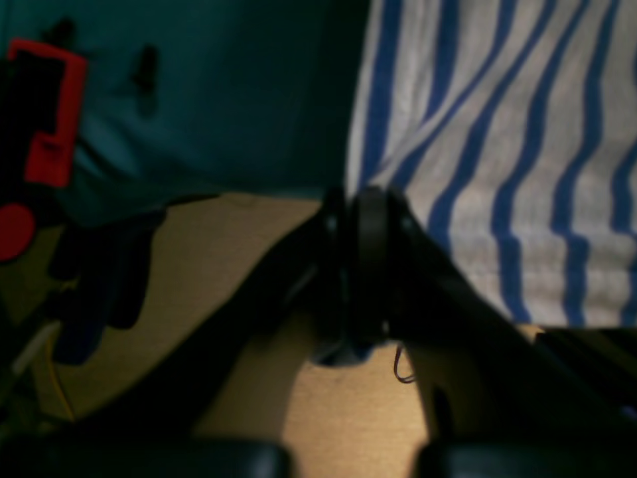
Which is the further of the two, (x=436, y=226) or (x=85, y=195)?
(x=85, y=195)

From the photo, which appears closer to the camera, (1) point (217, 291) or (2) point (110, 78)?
(2) point (110, 78)

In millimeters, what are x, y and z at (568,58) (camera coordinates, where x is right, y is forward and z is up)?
(102, 134, 74)

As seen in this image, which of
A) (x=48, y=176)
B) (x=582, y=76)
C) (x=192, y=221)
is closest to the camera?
(x=582, y=76)

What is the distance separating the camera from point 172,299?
1036 millimetres

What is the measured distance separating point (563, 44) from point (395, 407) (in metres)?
1.097

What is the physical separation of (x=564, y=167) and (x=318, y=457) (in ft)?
3.946

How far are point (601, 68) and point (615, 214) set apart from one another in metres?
0.061

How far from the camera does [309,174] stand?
165 millimetres

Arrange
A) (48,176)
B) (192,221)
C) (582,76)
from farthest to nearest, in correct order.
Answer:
1. (192,221)
2. (48,176)
3. (582,76)

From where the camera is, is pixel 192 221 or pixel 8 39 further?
pixel 192 221

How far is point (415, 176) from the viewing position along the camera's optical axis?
135 millimetres

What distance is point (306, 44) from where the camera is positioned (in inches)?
6.07

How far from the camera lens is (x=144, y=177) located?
175 mm

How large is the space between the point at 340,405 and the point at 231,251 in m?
0.552

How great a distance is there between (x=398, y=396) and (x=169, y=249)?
76.7cm

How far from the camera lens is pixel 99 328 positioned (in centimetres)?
23.7

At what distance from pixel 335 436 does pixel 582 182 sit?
1.139 m

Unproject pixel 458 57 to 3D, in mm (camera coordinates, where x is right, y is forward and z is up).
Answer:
(53, 132, 69)

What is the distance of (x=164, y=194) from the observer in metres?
0.186

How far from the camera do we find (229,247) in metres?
0.998

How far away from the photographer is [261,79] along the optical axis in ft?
0.521

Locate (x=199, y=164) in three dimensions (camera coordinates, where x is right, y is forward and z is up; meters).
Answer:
(-0.052, 0.170, 0.033)
